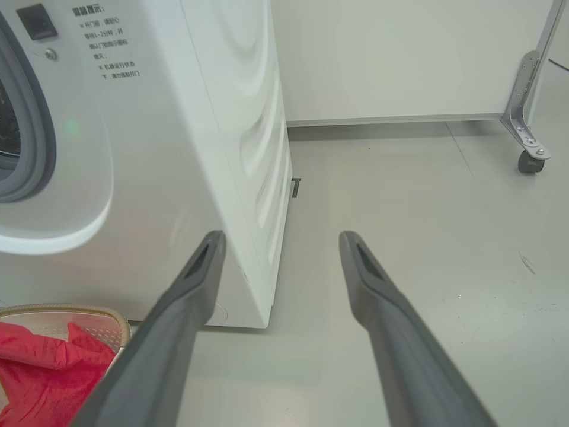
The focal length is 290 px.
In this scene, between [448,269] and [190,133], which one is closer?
[190,133]

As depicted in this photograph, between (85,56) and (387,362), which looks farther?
(85,56)

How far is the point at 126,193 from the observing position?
0.278m

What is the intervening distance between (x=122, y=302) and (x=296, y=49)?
68.7 centimetres

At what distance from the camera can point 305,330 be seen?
1.620 ft

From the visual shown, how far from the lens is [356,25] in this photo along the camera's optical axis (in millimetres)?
703

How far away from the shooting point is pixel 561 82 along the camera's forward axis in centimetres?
109.5

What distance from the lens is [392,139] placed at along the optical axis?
2.986 ft

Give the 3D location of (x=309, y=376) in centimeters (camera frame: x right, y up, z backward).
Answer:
(3.7, -25.1, -43.5)

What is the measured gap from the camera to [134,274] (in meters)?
0.381

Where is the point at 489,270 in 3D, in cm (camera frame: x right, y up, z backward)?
(37.6, -10.5, -54.5)

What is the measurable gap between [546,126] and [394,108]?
0.469 meters

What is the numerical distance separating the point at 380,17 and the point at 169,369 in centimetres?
82.1

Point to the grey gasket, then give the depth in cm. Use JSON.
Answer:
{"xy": [40, 149], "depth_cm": 27.3}

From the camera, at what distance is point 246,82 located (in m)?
0.398

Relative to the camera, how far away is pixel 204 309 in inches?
3.32

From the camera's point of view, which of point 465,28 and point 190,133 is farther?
point 465,28

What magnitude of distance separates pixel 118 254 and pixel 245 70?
0.288m
